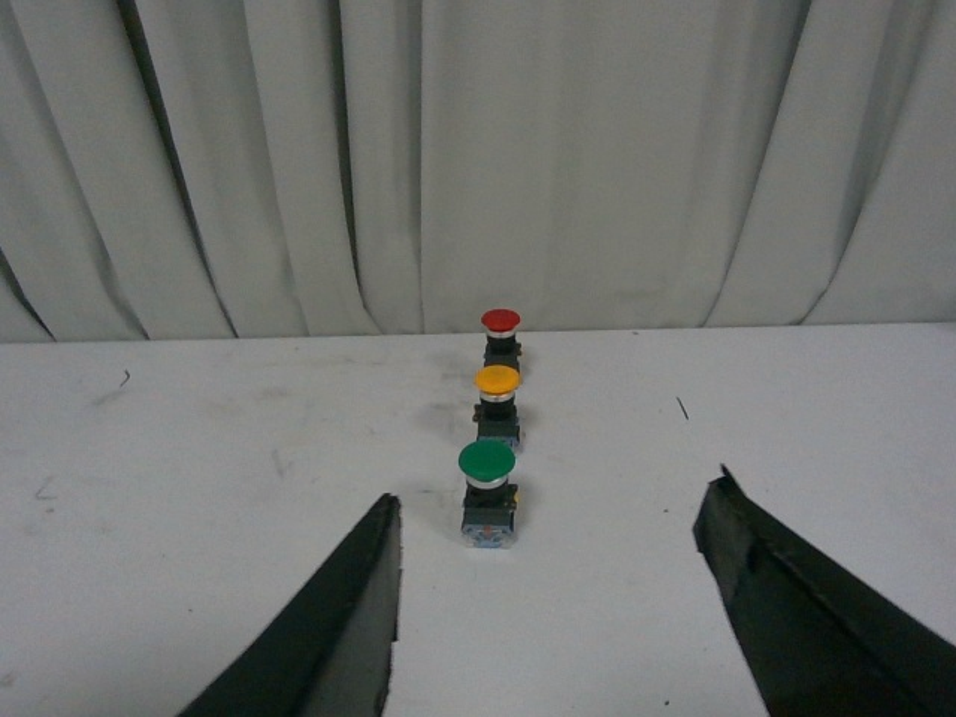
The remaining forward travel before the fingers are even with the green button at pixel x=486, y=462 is 9 in.
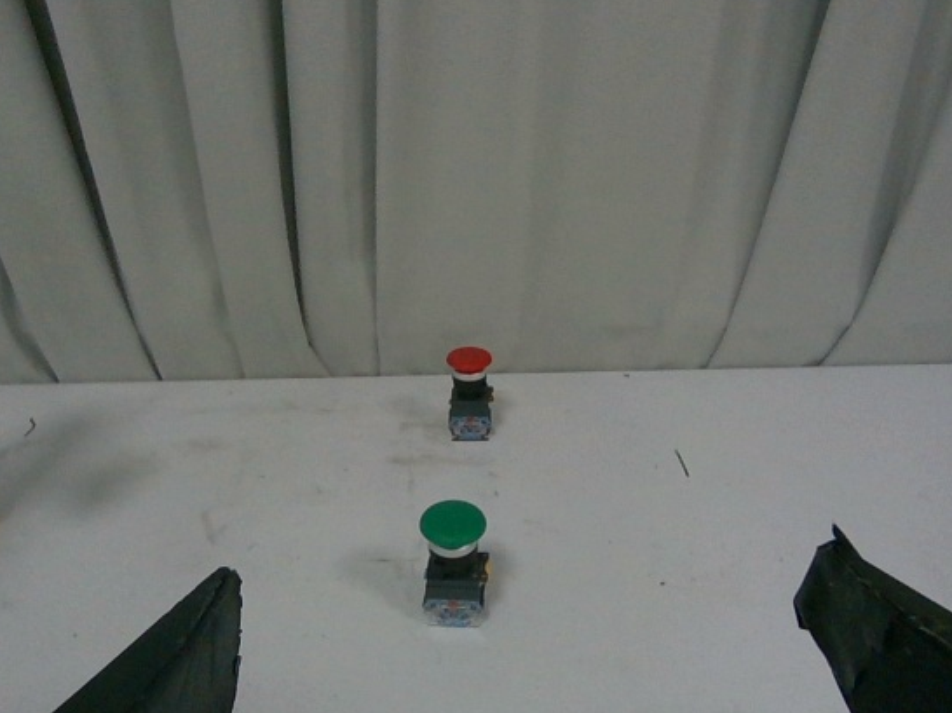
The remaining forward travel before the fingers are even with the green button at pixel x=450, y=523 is 9 in.
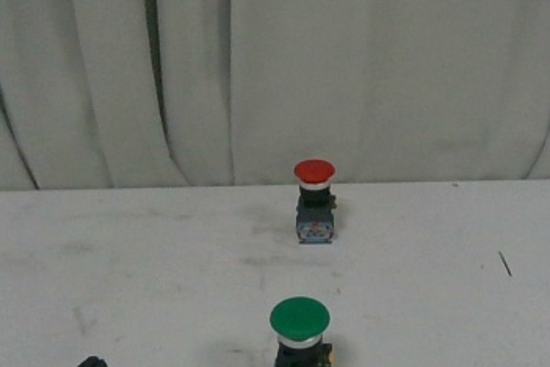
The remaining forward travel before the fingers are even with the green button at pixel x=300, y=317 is 9 in.
